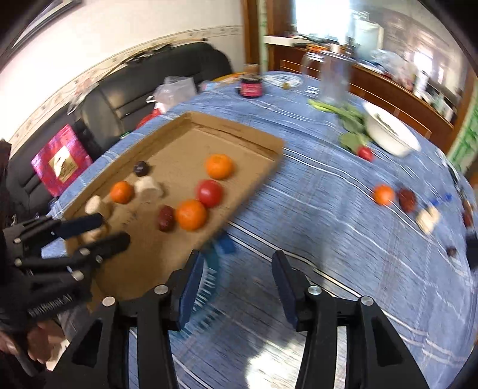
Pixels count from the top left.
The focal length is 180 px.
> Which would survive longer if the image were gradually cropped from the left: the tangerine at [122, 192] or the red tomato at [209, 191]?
the red tomato
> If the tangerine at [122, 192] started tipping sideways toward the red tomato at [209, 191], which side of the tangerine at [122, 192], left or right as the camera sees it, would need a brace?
right
